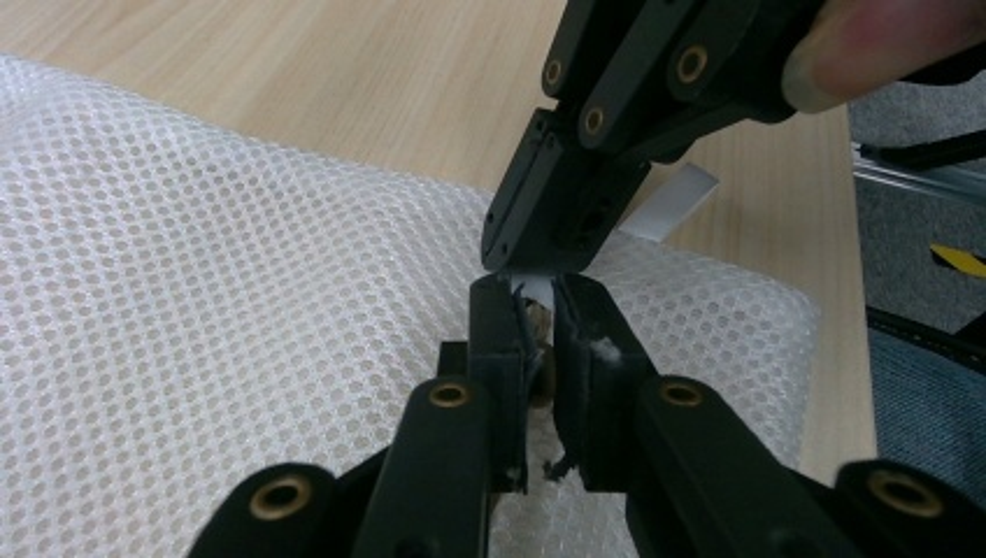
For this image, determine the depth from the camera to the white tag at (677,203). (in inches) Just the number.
5.2
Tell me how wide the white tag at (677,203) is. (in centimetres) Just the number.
1.1
